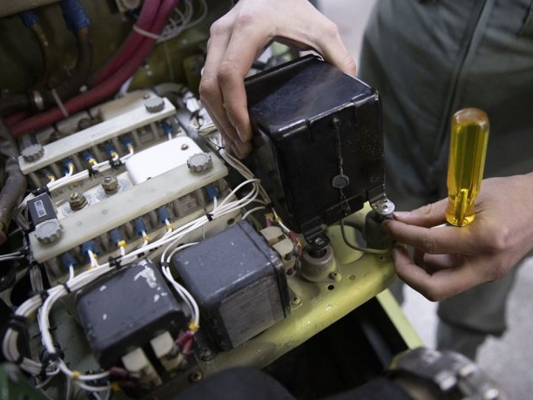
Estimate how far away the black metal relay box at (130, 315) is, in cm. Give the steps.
Opposite edges: (85, 334), (173, 294)
Physical span ≈ 11.0 cm
Span in pixels = √((173 − 85)² + (334 − 294)²) = 97 px
Focal length ≈ 460 px
Distance = focal length × physical span / span in pixels = 460 × 11.0 / 97 = 52.2 cm
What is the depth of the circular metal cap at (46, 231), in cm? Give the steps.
Opposite edges: (34, 231), (62, 231)
Physical span ≈ 3.8 cm
Span in pixels = 62 − 34 = 28 px
Distance = focal length × physical span / span in pixels = 460 × 3.8 / 28 = 62.4 cm
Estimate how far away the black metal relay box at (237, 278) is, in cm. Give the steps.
Opposite edges: (209, 237), (258, 334)
Physical span ≈ 13.4 cm
Span in pixels = √((258 − 209)² + (334 − 237)²) = 109 px
Distance = focal length × physical span / span in pixels = 460 × 13.4 / 109 = 56.6 cm
